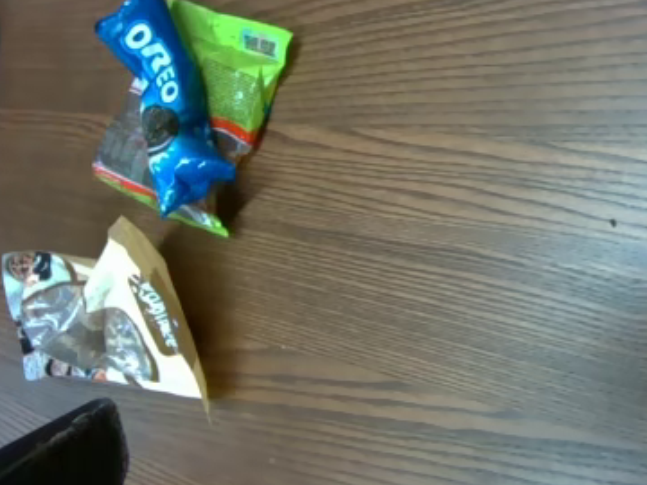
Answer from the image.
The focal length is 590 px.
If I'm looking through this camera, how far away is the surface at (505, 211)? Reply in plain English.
The surface at (505, 211) appears at a camera distance of 34.8 centimetres.
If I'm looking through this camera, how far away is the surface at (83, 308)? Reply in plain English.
The surface at (83, 308) appears at a camera distance of 45.7 centimetres.
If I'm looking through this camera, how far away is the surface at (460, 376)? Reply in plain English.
The surface at (460, 376) appears at a camera distance of 36.3 centimetres.
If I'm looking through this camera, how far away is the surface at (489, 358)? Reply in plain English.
The surface at (489, 358) appears at a camera distance of 35.3 centimetres.
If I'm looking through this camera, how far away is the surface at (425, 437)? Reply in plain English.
The surface at (425, 437) appears at a camera distance of 37.6 centimetres.
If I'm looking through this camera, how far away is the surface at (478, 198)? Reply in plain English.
The surface at (478, 198) appears at a camera distance of 35.8 centimetres.
